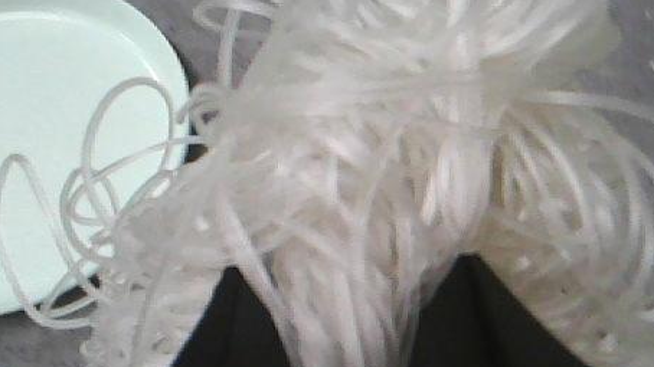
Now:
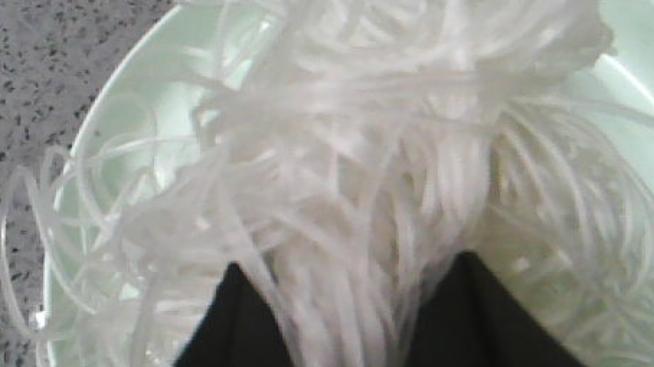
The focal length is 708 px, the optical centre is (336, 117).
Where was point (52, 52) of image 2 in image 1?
out of view
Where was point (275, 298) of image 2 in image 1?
moved
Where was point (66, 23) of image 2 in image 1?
out of view
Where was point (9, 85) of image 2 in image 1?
out of view
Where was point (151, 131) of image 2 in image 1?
out of view
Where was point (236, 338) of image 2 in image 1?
on the gripper
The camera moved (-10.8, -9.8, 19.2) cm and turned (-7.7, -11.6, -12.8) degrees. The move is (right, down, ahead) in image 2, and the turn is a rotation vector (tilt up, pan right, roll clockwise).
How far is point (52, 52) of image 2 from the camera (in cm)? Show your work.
Same point in image 1: out of view, so can't triangulate
Depth by eye ≈ 21.5 cm
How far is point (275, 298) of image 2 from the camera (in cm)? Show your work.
Same point in image 1: it moved, so can't triangulate
Depth by eye ≈ 9.8 cm
